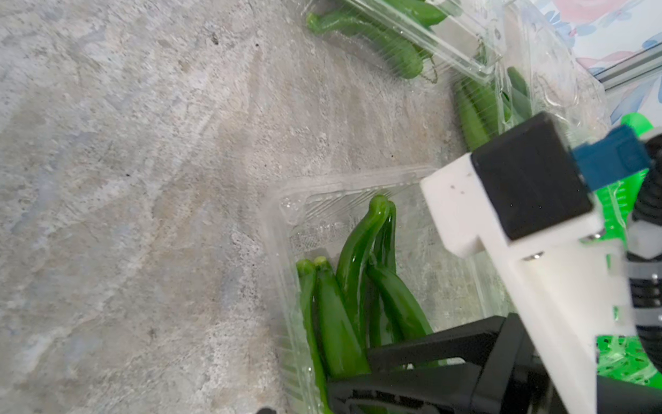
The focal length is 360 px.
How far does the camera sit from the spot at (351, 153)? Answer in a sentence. It's roughly 0.254 m from the lens.
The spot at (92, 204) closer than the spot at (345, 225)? yes
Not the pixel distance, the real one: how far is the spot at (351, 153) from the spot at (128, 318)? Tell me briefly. Just about 0.161 m.
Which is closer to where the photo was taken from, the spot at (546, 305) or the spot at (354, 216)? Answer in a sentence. The spot at (546, 305) is the nearer one.
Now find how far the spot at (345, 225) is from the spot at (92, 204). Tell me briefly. Best guess: 0.137 m.
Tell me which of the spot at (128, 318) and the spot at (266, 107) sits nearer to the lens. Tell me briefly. Going with the spot at (128, 318).
